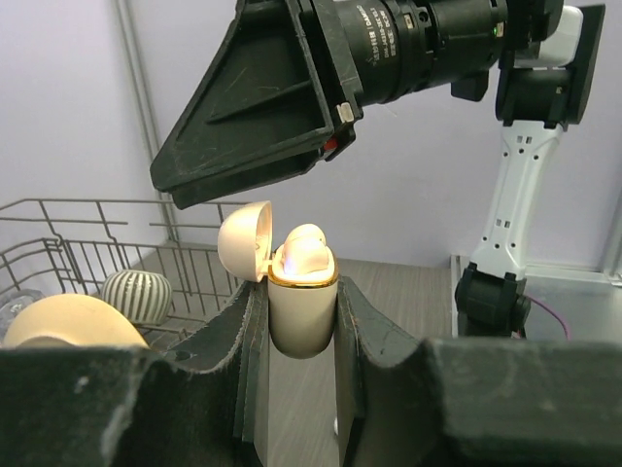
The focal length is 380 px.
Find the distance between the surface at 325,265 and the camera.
118 mm.
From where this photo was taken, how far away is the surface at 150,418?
40 mm.
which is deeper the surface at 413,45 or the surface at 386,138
The surface at 386,138.
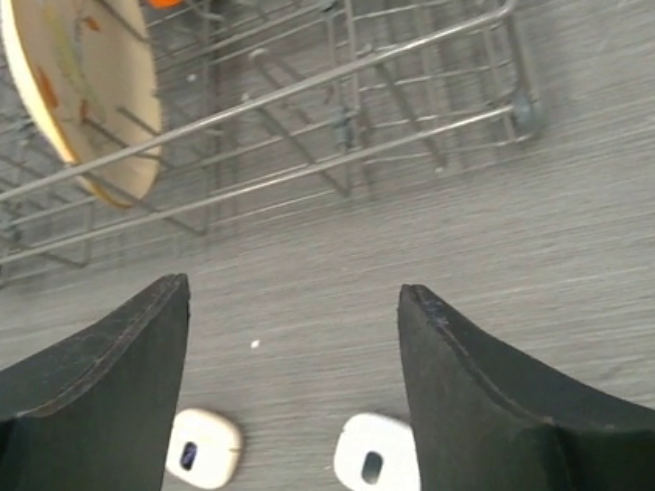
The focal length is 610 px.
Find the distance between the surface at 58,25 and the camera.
361 mm.
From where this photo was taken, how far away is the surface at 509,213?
379 mm.
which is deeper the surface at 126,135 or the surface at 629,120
The surface at 126,135.
